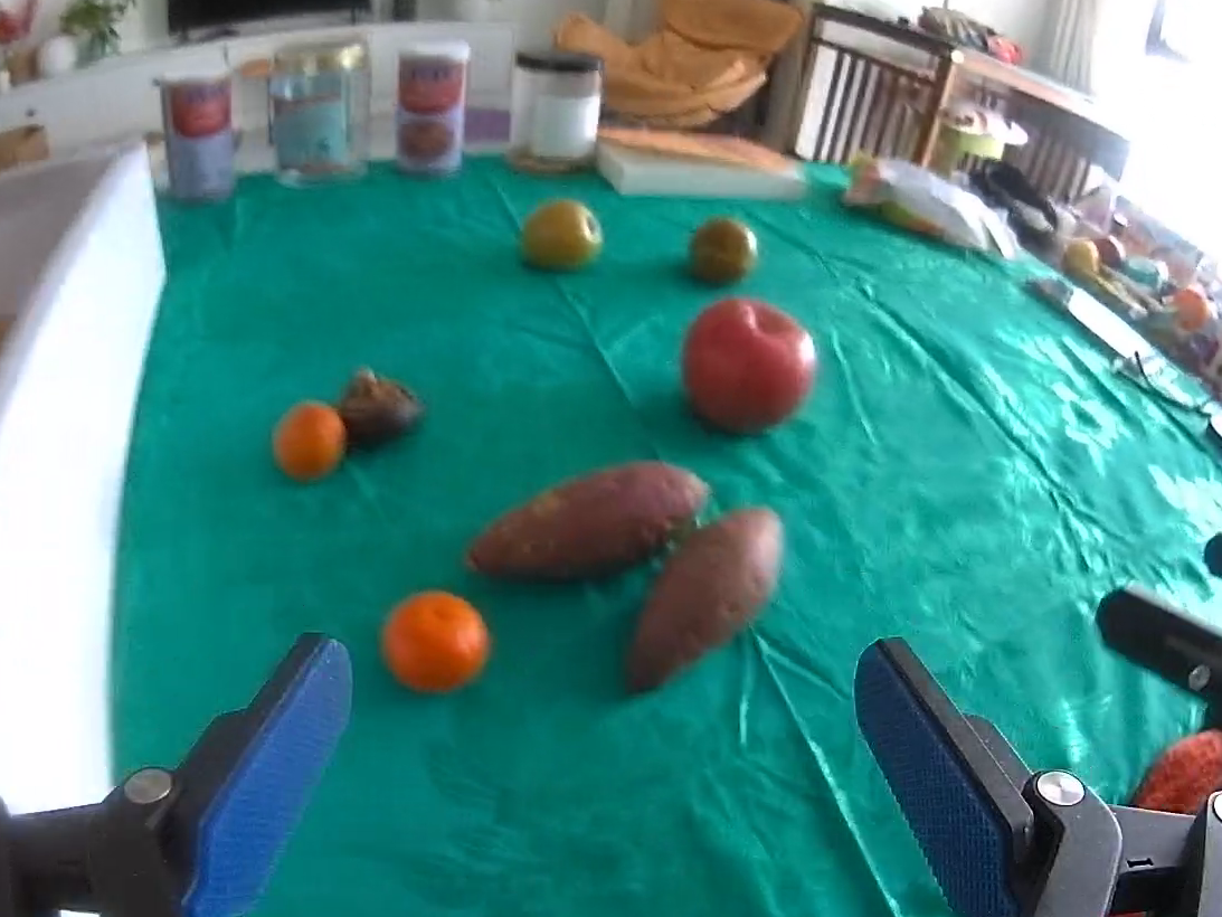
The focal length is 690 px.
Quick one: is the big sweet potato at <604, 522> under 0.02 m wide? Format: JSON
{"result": false}

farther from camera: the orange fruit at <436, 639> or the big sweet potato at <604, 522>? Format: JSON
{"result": "big sweet potato"}

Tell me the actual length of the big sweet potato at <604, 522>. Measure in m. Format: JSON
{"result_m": 0.094}

